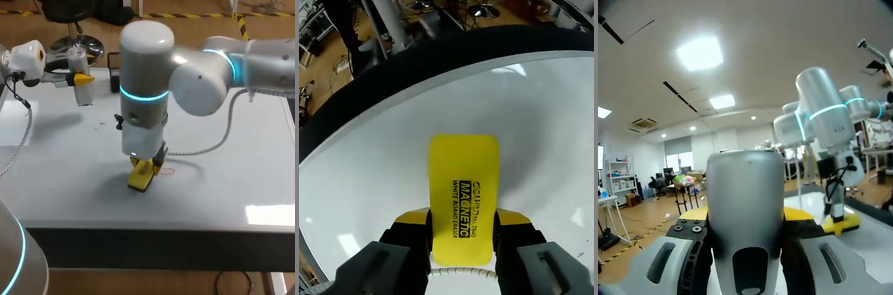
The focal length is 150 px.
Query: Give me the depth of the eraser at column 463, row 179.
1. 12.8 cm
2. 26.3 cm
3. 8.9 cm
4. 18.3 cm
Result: 3. 8.9 cm
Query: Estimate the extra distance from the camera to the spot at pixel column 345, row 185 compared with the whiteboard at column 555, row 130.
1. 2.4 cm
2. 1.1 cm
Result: 1. 2.4 cm
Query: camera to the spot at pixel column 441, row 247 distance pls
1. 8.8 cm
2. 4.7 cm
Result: 1. 8.8 cm
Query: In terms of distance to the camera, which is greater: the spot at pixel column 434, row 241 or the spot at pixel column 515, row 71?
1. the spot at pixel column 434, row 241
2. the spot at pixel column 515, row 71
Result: 2. the spot at pixel column 515, row 71
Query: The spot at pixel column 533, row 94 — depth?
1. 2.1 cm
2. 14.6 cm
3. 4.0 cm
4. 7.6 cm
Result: 2. 14.6 cm
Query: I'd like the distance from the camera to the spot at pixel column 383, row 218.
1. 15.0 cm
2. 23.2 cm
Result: 1. 15.0 cm
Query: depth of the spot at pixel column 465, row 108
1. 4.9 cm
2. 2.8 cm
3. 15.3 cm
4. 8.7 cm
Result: 3. 15.3 cm
